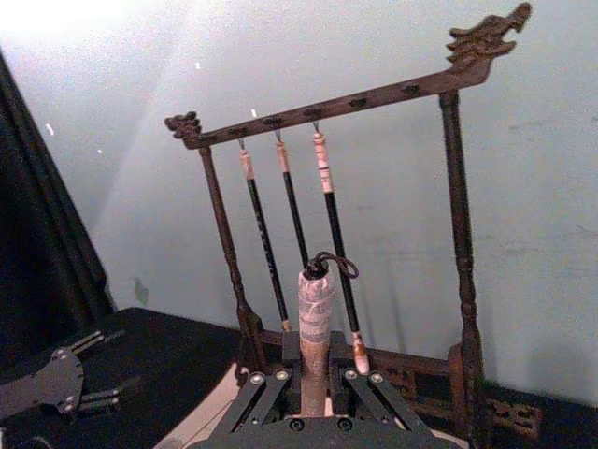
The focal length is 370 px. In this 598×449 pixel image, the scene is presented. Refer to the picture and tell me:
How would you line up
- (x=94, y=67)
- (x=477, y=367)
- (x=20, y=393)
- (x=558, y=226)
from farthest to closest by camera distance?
1. (x=94, y=67)
2. (x=20, y=393)
3. (x=558, y=226)
4. (x=477, y=367)

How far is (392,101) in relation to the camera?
273 mm

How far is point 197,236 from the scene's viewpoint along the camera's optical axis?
666 millimetres

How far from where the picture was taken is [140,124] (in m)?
0.644

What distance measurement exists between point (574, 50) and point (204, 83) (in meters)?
0.429

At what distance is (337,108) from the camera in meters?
0.293

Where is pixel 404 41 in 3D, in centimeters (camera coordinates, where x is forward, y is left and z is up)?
(35.8, -10.5, 17.9)

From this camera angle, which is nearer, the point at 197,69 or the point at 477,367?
the point at 477,367

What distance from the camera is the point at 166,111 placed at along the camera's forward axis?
59.4 centimetres

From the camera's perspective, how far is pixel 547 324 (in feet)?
1.226

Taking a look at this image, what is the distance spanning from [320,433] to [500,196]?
334 mm

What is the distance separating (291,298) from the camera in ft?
1.902

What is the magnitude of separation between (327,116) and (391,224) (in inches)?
7.10

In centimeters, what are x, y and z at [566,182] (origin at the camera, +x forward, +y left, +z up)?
(32.2, -23.8, 3.7)

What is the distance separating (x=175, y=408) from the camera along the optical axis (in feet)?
1.672

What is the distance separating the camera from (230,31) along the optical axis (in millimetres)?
469

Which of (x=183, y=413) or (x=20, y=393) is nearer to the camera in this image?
(x=20, y=393)

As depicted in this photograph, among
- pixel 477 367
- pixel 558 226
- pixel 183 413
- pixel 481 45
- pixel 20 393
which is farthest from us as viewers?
pixel 183 413

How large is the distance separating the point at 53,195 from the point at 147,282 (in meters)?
0.323

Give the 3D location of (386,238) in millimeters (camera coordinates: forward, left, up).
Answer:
(446, -108, -16)

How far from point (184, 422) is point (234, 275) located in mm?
220

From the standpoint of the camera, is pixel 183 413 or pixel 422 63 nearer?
pixel 422 63

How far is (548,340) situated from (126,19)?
715mm
